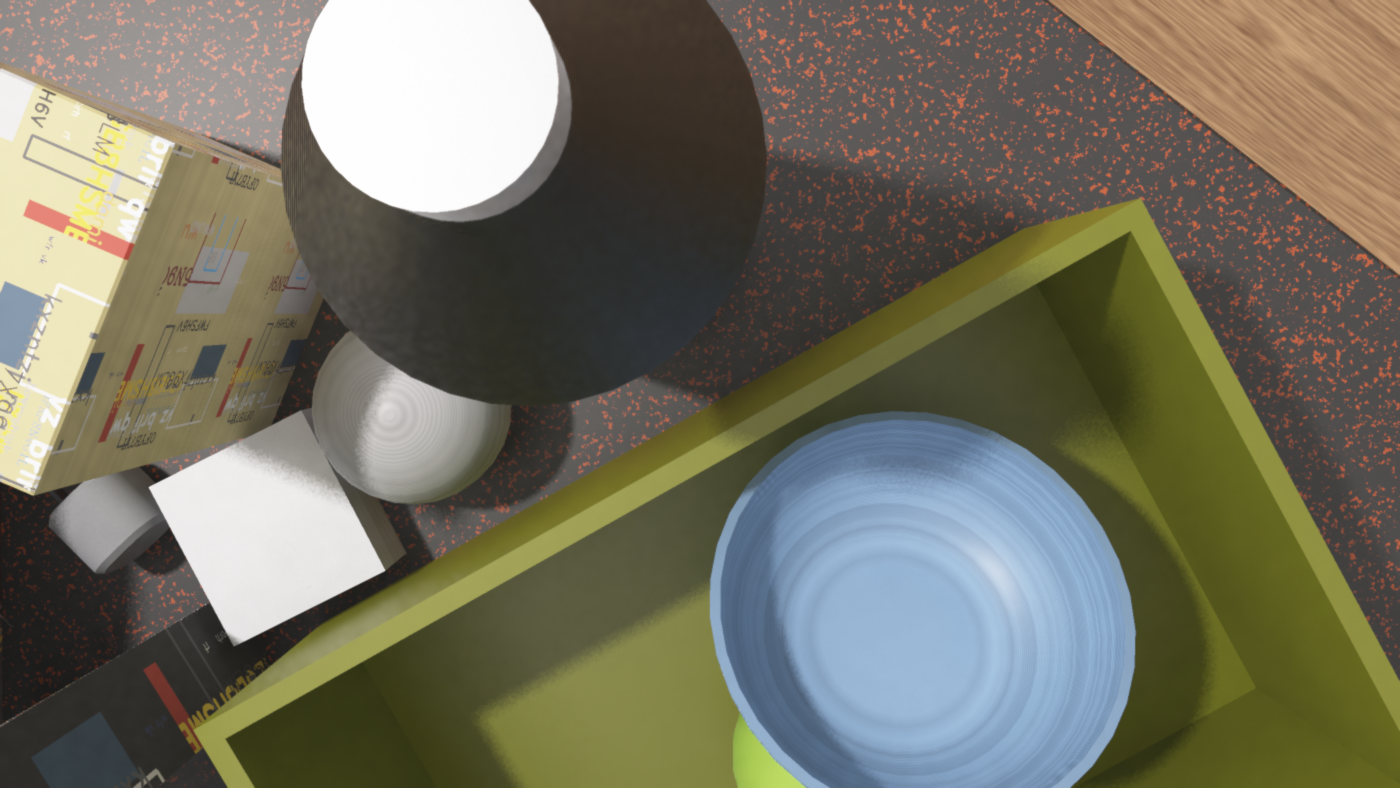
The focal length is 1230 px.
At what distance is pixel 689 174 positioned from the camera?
0.650 ft

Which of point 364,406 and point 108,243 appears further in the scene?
point 364,406

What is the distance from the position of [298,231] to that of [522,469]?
0.814 ft

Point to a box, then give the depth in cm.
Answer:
(135, 288), 30.2 cm

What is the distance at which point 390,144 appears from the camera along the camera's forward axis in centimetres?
14.5

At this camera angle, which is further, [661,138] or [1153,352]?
[1153,352]

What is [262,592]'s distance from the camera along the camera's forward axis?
432mm

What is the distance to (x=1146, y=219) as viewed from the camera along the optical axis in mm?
336

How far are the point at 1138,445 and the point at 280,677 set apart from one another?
296 millimetres

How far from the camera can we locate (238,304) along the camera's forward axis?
37.4 cm

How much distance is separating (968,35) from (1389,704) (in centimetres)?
26.0

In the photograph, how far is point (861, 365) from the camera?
1.110 feet

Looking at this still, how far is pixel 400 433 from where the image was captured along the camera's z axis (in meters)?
0.393

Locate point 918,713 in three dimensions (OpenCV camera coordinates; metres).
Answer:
(0.069, 0.101, 0.389)

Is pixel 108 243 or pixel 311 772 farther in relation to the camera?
pixel 311 772

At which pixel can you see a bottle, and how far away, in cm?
[523,185], 15.2 cm

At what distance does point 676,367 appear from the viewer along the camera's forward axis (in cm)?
45.8

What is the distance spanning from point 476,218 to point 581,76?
0.027 metres

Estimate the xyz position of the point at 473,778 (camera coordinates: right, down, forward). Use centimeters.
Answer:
(-8.5, 14.5, 46.5)
